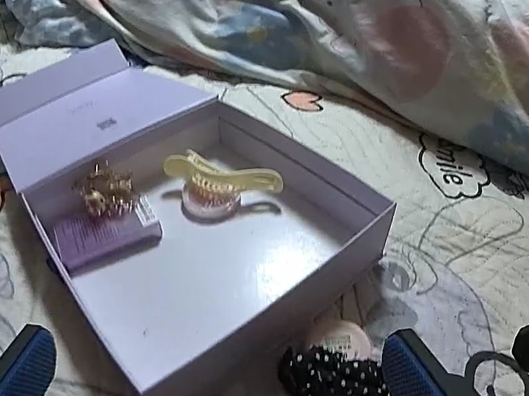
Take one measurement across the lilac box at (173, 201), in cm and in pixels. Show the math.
True size ≈ 23.4 cm
Endpoints: (60, 273), (282, 134)
Size in pixels = √((282 - 60)² + (273 - 134)²) = 262 px
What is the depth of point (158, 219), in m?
0.370
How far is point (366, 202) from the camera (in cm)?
30.9
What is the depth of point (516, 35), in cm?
36.0
